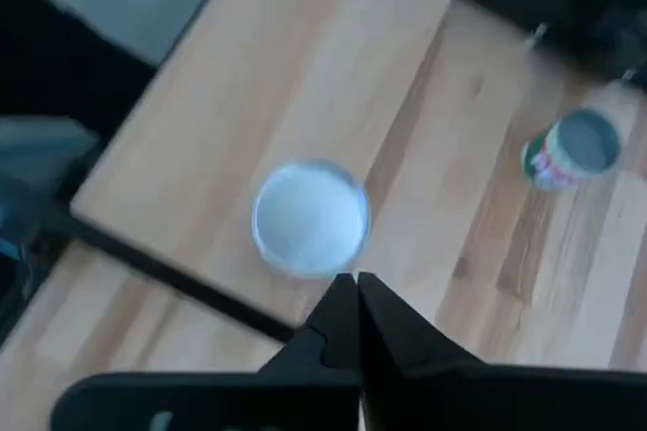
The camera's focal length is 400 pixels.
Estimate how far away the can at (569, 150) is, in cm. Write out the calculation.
Actual size ≈ 5.6 cm
Edges: (553, 126), (588, 178)
Size in pixels = √((588 − 553)² + (178 − 126)²) = 63 px
Distance = focal length × actual size ÷ size in pixels = 400 × 5.6 ÷ 63 = 35.6 cm
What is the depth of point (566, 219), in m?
0.402
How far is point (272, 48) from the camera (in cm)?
34.6
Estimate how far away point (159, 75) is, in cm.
32.6
